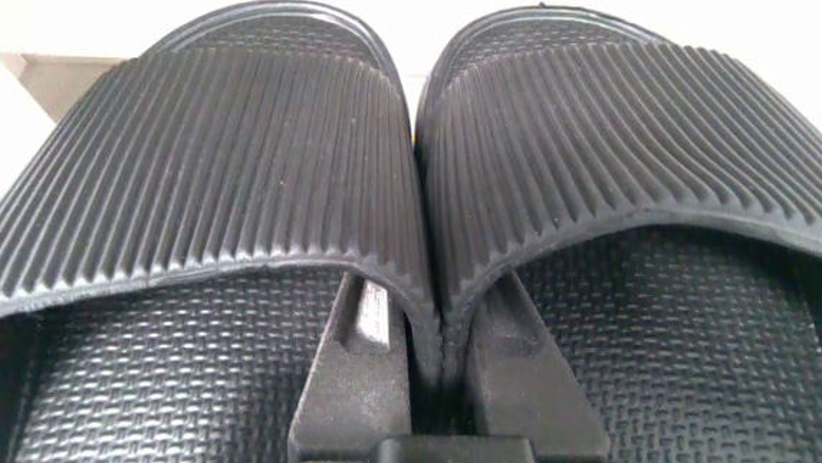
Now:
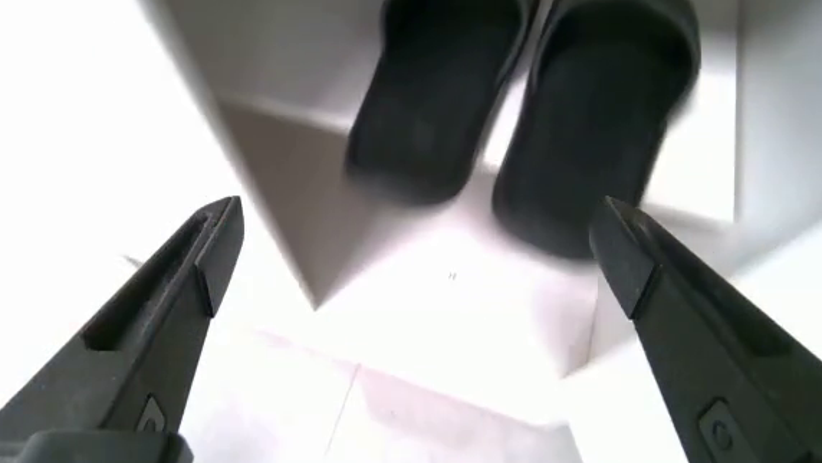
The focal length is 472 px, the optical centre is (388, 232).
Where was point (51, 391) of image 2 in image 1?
on the gripper
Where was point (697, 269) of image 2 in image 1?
on the gripper
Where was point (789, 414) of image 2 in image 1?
on the gripper
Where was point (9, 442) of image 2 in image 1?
on the gripper
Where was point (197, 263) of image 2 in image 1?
on the gripper
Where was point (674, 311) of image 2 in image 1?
on the gripper
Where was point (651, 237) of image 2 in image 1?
on the gripper
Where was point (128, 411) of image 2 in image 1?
on the gripper
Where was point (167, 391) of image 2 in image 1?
on the gripper
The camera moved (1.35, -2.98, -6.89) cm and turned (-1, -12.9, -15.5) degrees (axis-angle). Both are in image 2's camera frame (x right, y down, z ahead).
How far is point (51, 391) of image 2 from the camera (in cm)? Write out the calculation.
Match in image 1: it moves with the camera, so can't triangulate
Depth ≈ 7.4 cm
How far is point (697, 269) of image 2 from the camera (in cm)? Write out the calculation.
Match in image 1: it moves with the camera, so can't triangulate
Depth ≈ 9.7 cm
